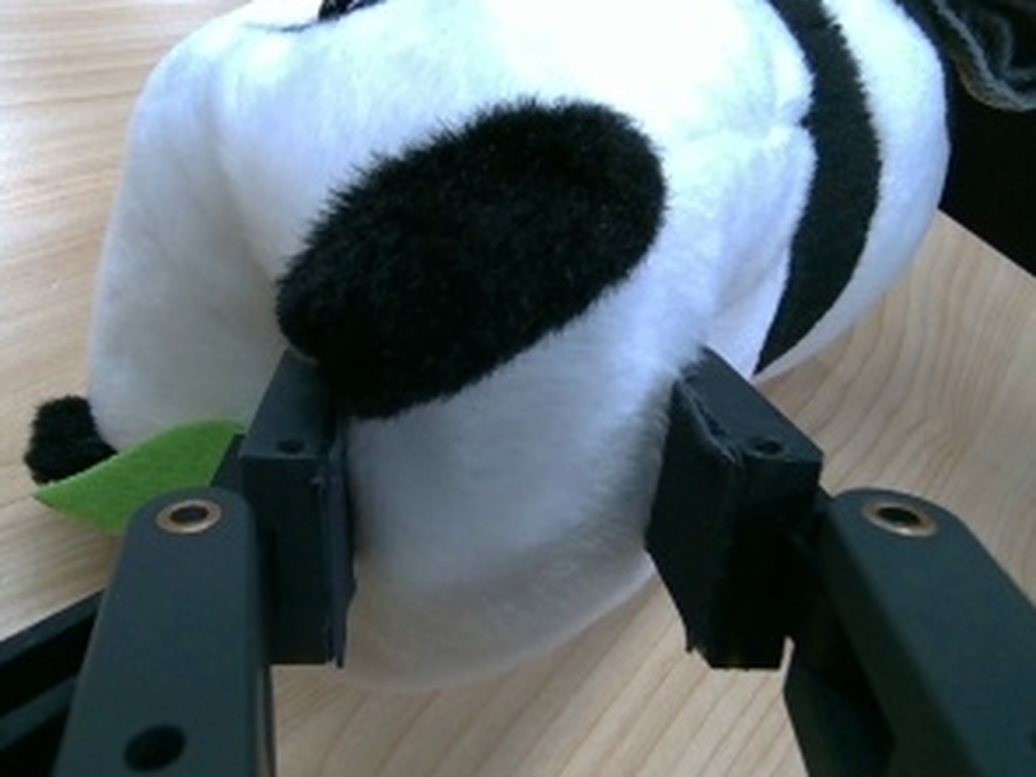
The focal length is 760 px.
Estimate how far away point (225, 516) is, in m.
0.07
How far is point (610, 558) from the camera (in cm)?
9.9
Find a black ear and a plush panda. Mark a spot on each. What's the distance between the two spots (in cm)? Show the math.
Black ear: at (481, 236), depth: about 8.7 cm
Plush panda: at (505, 180), depth: about 8.5 cm
Difference in the image plane: about 0.6 cm
Depth difference = 8.7 - 8.5 = 0.2 cm
Distance = sqrt(difference in the image plane^2 + depth difference^2) = sqrt(0.6^2 + 0.2^2) = 0.6 cm
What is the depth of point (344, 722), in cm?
15.6
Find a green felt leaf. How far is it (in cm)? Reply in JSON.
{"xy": [173, 460], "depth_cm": 12.6}
